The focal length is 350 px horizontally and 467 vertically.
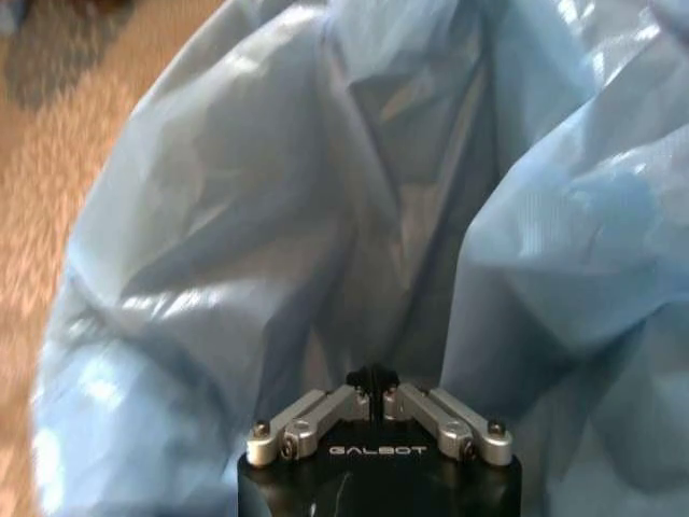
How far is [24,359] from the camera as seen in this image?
1.641ft

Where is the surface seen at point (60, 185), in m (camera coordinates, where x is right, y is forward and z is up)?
(-0.478, 0.581, 0.100)

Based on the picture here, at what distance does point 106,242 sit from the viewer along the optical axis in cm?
14.1

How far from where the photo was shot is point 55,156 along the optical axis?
1.985 feet

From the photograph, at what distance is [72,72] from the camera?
2.153 feet

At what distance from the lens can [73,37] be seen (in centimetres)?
68.5

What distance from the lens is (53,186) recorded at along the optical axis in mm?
586

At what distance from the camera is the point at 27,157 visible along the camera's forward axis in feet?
2.059

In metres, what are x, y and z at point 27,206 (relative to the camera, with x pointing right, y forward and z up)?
(-0.542, 0.591, 0.075)

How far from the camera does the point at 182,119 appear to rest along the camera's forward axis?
0.142 m

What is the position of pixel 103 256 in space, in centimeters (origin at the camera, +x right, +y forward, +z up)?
(-9.9, 14.1, 0.3)

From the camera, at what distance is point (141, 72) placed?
593 millimetres
